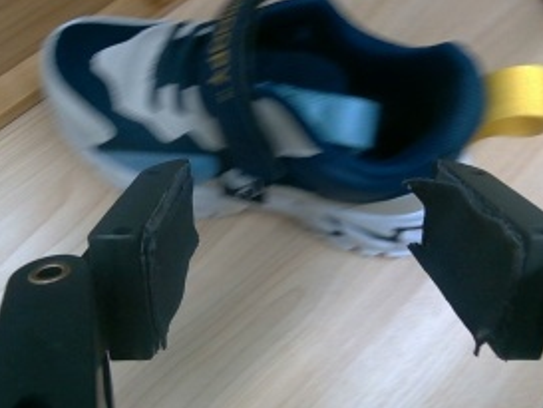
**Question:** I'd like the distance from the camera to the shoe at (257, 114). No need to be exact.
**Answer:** ~0.16 m

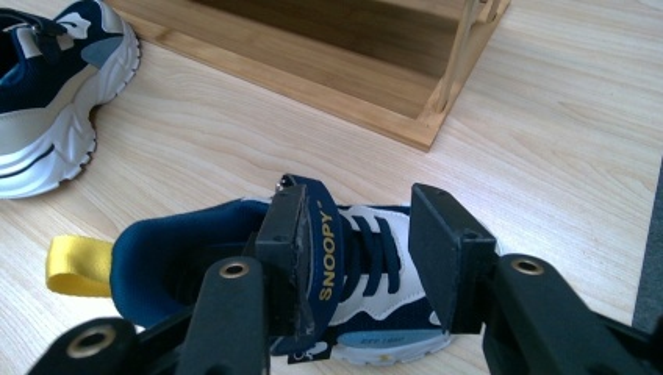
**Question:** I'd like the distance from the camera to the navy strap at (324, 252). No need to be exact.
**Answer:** ~0.15 m

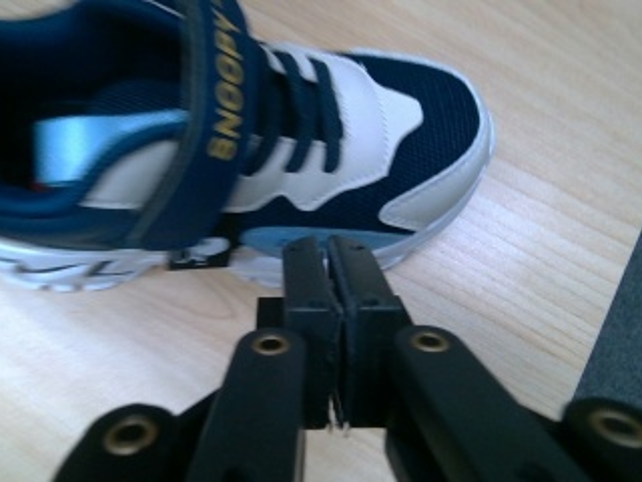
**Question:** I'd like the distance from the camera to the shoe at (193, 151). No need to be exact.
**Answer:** ~0.11 m

